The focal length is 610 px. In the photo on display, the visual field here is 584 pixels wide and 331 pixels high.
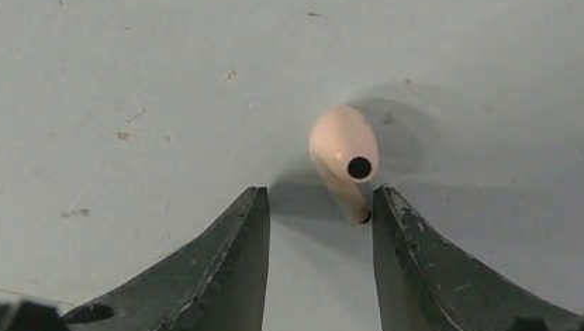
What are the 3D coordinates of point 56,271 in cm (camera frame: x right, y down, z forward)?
(-6.3, 2.8, 16.8)

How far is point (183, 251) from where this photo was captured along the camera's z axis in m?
0.102

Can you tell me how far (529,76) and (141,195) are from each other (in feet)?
0.324

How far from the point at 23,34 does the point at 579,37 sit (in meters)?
0.126

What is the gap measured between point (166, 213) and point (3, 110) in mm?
46

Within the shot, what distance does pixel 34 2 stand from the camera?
0.137 m

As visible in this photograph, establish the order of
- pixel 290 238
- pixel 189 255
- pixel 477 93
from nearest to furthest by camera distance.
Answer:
pixel 189 255 → pixel 477 93 → pixel 290 238

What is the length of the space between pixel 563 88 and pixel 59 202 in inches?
5.00

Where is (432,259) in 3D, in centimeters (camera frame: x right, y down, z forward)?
(2.2, 1.5, 9.6)

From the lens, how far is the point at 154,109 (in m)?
0.146

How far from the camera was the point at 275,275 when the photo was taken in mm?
164

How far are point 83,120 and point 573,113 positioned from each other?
0.382 ft

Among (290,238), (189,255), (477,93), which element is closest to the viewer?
(189,255)

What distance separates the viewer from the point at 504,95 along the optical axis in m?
0.137

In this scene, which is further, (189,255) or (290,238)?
(290,238)

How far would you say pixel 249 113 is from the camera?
14.4 centimetres

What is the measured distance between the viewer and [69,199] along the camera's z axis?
0.158m

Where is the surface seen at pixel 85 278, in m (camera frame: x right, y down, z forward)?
(-0.056, 0.030, 0.168)

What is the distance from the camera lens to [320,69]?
138mm

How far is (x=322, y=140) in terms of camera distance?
0.143m

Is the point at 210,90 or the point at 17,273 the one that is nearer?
the point at 210,90

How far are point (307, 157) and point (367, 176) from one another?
16 millimetres
